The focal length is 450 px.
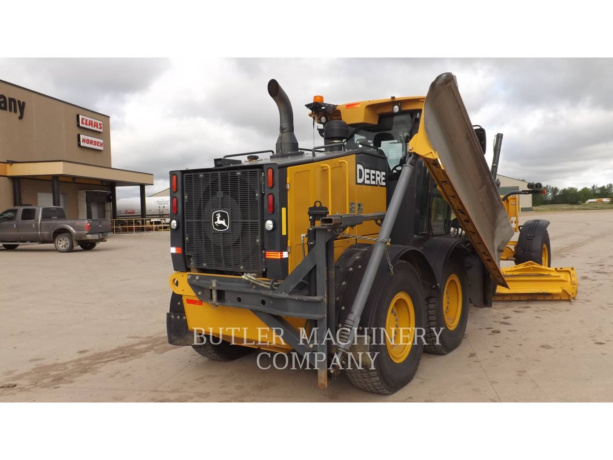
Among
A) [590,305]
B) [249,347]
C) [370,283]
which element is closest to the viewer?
[370,283]

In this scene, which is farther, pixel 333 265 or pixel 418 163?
pixel 418 163

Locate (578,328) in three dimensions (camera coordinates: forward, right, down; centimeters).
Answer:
(594, 358, 130)

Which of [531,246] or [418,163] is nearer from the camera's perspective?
[418,163]

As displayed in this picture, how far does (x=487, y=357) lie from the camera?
4.89 m

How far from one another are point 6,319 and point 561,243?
17760 mm

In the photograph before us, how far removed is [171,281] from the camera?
438cm

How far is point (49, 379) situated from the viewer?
4.46 m

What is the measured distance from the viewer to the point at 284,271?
3.83 metres

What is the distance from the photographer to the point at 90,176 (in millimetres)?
25391

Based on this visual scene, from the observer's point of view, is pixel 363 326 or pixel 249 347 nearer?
pixel 363 326

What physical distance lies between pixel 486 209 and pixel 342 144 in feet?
6.32

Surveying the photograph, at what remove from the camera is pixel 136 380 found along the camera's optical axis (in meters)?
4.42

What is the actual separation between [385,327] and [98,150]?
32.3 m

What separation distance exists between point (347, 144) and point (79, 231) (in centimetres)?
1429

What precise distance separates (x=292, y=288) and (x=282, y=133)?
2265 millimetres

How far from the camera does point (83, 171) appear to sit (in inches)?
974

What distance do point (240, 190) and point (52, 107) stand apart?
28.6 metres

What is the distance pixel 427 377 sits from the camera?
4340 millimetres

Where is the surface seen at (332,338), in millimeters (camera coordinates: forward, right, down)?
(3539, 202, 851)

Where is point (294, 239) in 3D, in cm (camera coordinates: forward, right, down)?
(391, -10, 8)

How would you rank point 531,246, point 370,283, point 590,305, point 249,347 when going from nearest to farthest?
point 370,283
point 249,347
point 590,305
point 531,246

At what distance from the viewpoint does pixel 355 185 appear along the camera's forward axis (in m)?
4.57
